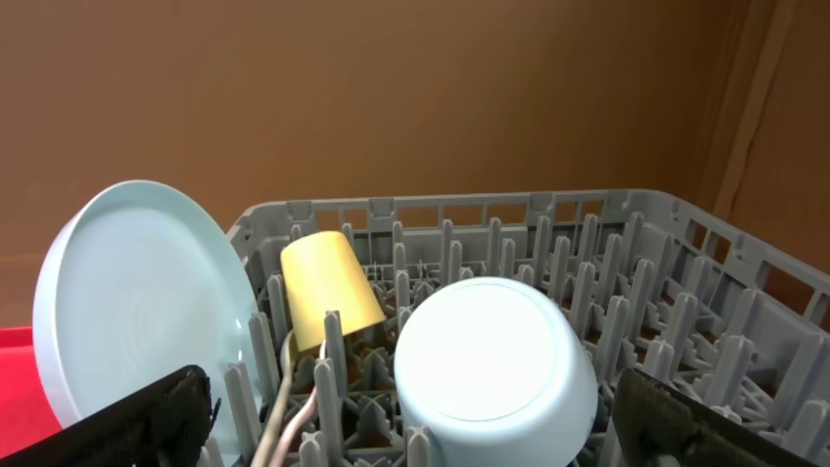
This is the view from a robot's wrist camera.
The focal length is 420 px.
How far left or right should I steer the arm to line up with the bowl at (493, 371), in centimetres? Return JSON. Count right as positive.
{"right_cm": 4.1}

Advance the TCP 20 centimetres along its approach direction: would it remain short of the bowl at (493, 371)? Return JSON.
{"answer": false}

